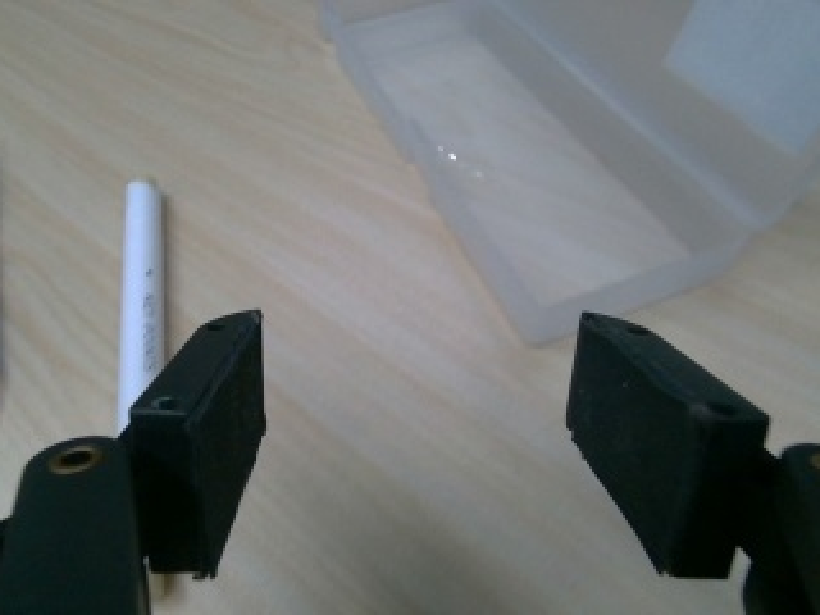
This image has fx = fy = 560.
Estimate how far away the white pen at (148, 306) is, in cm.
16.4
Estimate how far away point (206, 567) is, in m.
0.071
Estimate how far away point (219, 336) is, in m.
0.088
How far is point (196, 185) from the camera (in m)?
0.220
